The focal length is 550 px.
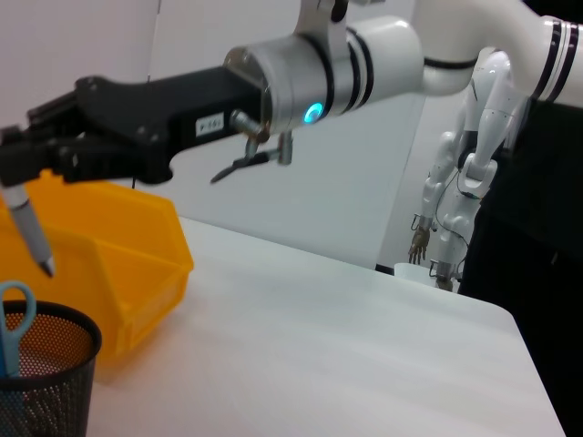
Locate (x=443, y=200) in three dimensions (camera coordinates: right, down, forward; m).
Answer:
(0.603, -0.077, 2.122)

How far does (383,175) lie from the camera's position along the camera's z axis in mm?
817

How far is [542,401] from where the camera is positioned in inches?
22.71

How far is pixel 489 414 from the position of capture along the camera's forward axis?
20.86 inches

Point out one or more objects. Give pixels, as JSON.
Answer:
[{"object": "pen", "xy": [27, 228]}]

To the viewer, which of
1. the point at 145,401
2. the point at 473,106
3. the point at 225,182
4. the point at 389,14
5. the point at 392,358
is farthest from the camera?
the point at 473,106

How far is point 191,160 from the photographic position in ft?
2.811

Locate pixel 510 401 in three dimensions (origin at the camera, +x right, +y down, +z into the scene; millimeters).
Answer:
(226, 181, 562)

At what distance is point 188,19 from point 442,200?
1562mm

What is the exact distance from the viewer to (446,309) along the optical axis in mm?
752

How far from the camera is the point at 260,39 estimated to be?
796mm

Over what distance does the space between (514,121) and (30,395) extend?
70.84 inches

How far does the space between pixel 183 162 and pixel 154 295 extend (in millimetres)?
413

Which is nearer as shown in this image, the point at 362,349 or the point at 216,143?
the point at 362,349

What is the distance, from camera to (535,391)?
594mm

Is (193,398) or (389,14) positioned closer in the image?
(193,398)

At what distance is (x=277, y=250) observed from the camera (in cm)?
82.4

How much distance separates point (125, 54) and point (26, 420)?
22.66 inches
